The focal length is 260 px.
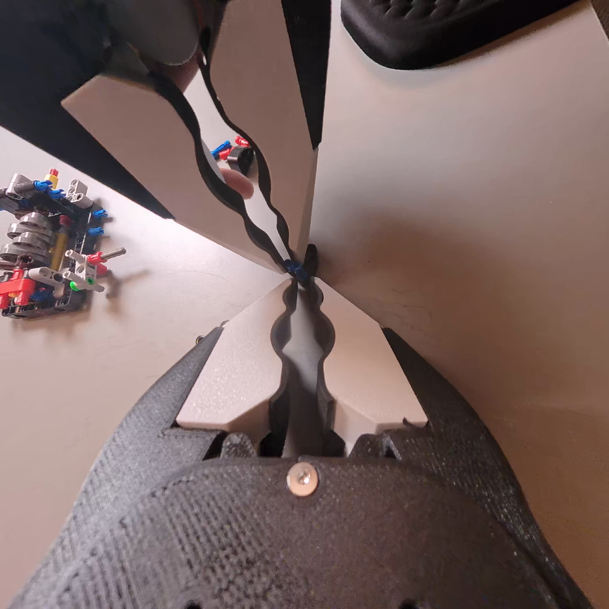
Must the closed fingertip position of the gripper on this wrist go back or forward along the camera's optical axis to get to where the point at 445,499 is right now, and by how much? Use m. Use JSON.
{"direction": "back", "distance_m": 0.105}

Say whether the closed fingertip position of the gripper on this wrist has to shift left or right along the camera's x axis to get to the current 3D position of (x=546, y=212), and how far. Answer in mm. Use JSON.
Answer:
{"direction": "right", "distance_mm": 136}

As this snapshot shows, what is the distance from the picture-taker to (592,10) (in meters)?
0.18

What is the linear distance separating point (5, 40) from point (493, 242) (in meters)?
0.20

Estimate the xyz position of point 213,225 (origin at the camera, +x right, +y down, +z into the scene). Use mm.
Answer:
(-37, -32, 104)

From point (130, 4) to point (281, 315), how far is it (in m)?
0.10

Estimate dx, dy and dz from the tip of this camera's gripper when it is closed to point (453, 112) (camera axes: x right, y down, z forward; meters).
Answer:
(0.101, -0.116, 0.021)

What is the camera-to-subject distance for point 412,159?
169 millimetres

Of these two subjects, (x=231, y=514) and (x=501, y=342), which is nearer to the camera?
(x=231, y=514)

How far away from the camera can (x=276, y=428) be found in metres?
0.14

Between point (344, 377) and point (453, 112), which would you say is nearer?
point (344, 377)

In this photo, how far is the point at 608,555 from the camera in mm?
101

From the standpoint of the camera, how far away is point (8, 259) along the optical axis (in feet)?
0.55

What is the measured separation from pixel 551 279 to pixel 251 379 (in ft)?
0.53

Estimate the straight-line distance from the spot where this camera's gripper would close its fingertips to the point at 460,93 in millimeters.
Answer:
171

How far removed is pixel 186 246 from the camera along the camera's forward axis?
18.1 centimetres

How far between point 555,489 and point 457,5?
290 mm

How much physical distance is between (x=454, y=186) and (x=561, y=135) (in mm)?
69

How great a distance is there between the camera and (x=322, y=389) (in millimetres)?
73

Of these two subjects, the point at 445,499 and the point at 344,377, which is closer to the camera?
the point at 445,499

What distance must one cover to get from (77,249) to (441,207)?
0.25 m

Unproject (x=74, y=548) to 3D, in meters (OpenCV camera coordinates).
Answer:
(-0.040, 0.042, 0.044)

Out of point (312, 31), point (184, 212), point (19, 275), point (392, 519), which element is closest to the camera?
point (392, 519)

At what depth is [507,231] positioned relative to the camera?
0.14 m

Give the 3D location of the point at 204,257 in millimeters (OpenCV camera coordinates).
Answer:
(-69, -32, 176)

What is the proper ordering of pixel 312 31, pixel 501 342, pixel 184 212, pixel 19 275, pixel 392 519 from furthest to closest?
pixel 19 275 → pixel 501 342 → pixel 184 212 → pixel 312 31 → pixel 392 519

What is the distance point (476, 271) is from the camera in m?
0.14
